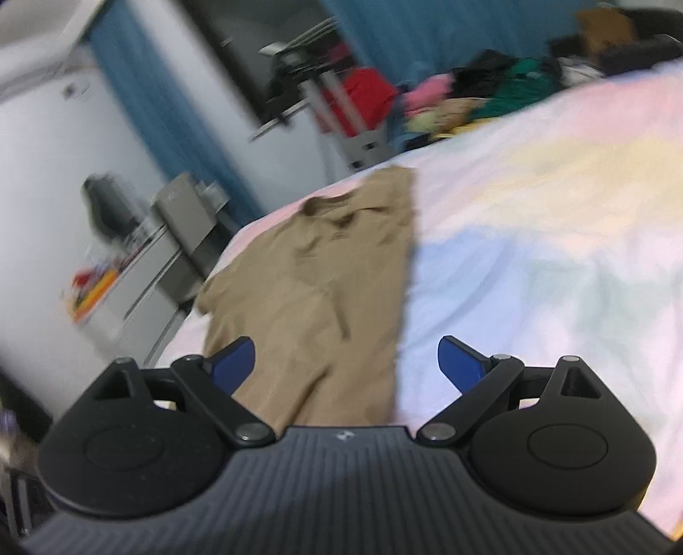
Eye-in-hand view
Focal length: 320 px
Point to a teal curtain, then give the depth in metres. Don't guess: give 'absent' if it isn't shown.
(427, 33), 1.21 m

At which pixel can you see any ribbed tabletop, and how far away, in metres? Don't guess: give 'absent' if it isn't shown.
absent

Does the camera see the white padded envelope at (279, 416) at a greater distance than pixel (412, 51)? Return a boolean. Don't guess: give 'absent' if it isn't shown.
absent

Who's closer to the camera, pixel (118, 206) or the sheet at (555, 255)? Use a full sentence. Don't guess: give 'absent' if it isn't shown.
Looking at pixel (118, 206) and the sheet at (555, 255), what sits nearer the lens is the sheet at (555, 255).

